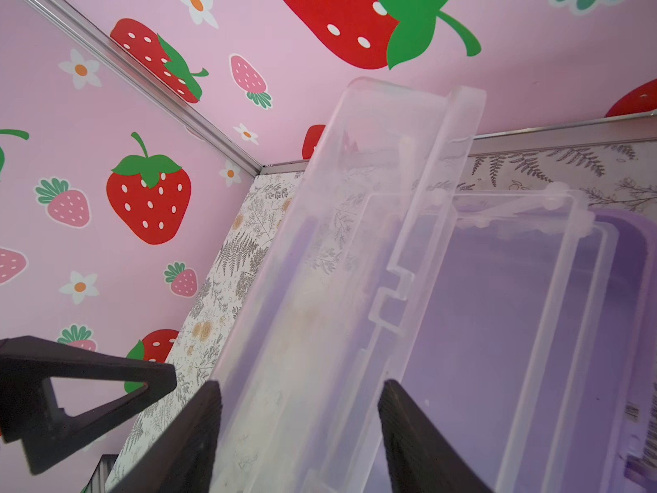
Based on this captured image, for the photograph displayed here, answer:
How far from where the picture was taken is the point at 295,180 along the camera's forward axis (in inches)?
21.50

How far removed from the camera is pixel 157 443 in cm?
6.4

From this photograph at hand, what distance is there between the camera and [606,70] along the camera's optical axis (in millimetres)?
241

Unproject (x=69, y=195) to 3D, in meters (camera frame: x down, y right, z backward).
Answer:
(-0.093, -0.502, -0.481)

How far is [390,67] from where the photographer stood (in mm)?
316

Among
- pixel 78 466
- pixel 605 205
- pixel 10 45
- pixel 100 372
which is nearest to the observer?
pixel 100 372

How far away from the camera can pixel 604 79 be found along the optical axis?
0.810 feet

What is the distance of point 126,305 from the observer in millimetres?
574

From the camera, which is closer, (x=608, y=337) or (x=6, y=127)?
(x=608, y=337)

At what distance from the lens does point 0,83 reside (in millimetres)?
400

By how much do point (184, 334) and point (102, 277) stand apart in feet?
0.67

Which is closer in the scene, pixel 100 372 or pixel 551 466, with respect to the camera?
pixel 100 372

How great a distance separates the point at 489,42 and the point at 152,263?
2.223 feet

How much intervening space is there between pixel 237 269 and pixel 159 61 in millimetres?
398

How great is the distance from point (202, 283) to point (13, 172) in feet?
1.32

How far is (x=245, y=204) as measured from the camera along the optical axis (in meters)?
0.65

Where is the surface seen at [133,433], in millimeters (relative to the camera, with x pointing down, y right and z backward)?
(366, -410, -546)
